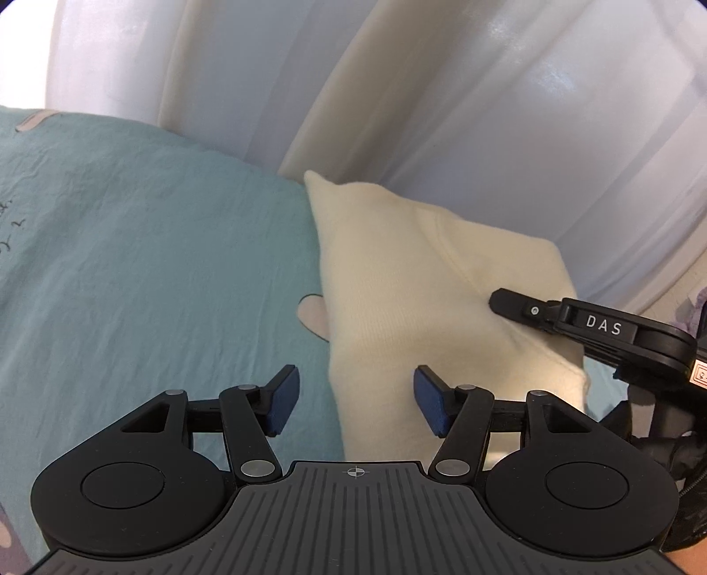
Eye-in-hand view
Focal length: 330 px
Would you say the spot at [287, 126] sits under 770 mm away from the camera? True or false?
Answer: true
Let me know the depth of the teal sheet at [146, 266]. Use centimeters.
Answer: 20.2
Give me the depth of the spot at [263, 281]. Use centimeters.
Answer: 24.0
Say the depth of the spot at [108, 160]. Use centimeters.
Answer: 23.7
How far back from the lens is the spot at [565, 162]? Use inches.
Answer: 15.8
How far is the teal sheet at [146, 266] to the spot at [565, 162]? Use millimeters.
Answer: 543
